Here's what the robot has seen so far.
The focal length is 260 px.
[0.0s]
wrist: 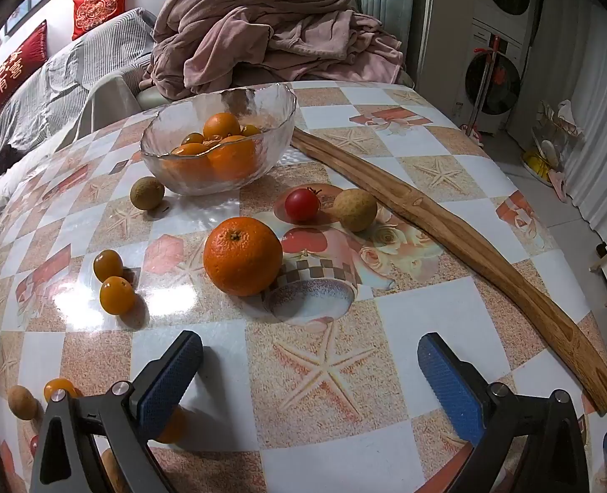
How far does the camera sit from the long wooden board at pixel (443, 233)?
approx. 5.4 in

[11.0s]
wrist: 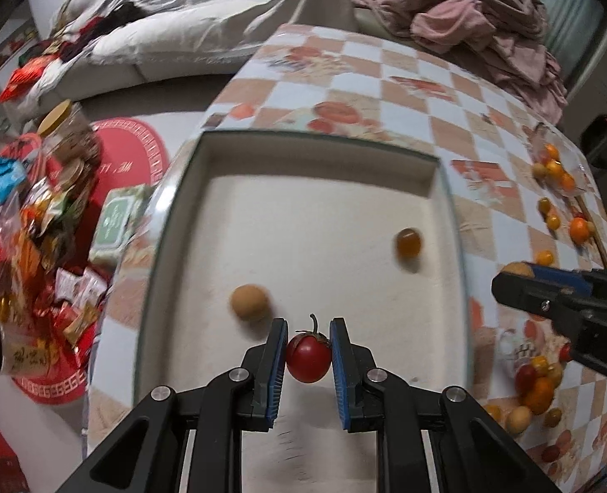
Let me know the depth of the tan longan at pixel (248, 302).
approx. 5.8 in

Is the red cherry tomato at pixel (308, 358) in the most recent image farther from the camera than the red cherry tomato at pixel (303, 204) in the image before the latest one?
no

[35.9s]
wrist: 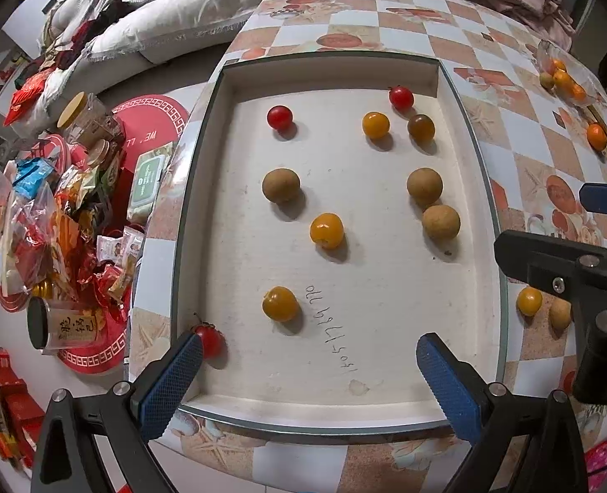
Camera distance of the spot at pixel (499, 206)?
approx. 6.5 in

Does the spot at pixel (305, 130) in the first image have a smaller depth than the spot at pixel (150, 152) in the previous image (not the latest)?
yes

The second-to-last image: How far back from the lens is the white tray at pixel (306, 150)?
approx. 8.2 in

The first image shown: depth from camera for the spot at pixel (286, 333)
approx. 4.5 in

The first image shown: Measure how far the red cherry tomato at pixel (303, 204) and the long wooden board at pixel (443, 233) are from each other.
approx. 3.4 in

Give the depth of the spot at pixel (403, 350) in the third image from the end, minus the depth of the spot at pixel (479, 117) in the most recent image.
-3.2 in

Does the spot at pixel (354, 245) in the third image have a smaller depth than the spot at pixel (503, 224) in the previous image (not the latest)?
yes

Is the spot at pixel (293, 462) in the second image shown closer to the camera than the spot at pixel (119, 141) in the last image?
yes

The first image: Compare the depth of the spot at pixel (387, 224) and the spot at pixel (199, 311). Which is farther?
the spot at pixel (387, 224)

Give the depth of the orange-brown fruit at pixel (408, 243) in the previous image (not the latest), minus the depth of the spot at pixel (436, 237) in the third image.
0.9 in

